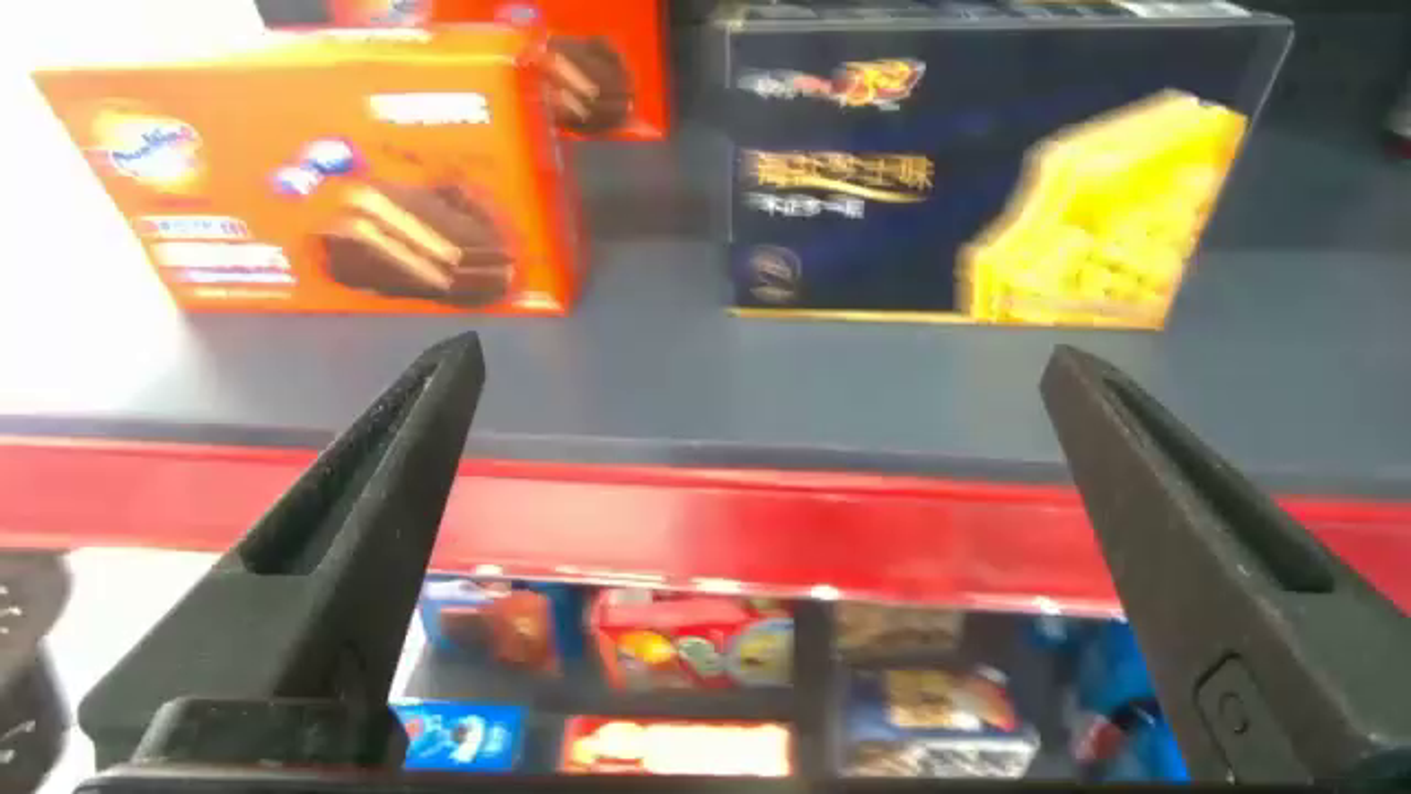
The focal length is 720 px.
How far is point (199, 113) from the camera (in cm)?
24.8
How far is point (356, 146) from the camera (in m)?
0.250
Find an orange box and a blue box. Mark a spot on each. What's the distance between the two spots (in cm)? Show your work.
Orange box: pixel (331, 179), depth ≈ 26.0 cm
Blue box: pixel (1004, 164), depth ≈ 23.1 cm
Difference in the image plane ≈ 23.2 cm
Depth difference = 26.0 - 23.1 = 2.9 cm
Distance = √(difference in the image plane² + depth difference²) = √(23.2² + 2.9²) = 23.4 cm
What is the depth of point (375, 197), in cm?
26.4
